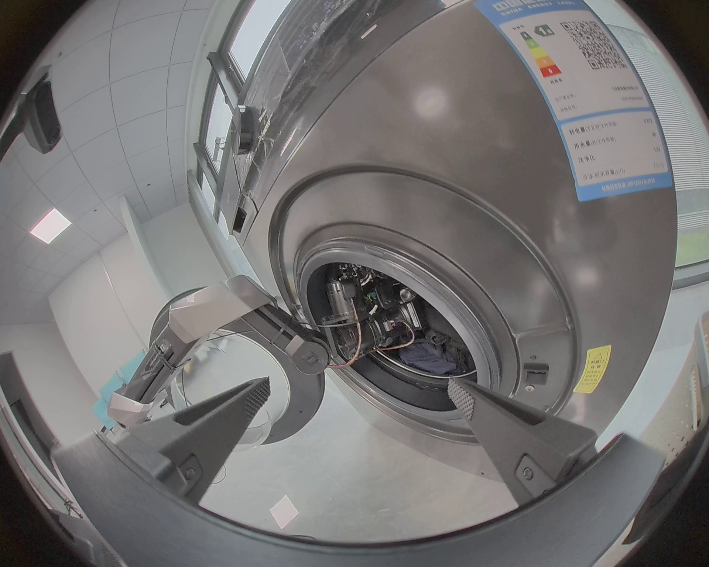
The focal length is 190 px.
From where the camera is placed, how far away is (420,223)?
0.12 metres

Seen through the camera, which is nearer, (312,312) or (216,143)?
(312,312)

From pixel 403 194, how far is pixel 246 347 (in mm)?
397

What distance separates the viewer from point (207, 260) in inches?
125.42

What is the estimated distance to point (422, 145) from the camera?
90mm

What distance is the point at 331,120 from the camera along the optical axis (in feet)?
0.36

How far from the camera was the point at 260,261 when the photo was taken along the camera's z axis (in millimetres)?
373

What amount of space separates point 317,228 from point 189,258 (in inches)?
166.35

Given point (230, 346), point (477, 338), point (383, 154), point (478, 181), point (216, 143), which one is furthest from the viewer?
point (216, 143)

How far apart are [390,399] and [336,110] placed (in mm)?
428

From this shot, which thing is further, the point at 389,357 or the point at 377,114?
the point at 389,357

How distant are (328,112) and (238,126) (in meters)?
0.14

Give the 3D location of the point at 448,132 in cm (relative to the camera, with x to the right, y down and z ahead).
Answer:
(4.8, -7.8, 7.7)

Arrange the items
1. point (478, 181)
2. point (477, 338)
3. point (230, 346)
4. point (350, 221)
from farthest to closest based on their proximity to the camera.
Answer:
point (230, 346) → point (350, 221) → point (477, 338) → point (478, 181)

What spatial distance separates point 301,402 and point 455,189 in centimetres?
49.9

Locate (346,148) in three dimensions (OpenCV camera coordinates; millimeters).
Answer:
(-6, -95, 119)

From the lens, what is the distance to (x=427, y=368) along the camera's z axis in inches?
14.07

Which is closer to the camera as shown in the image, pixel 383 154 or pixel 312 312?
pixel 383 154

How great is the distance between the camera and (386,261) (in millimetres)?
162

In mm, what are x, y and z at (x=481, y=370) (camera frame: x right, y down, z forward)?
(119, 82, 151)

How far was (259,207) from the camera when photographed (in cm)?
24.7

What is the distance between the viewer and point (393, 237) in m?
0.15

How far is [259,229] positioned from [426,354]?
0.40 m
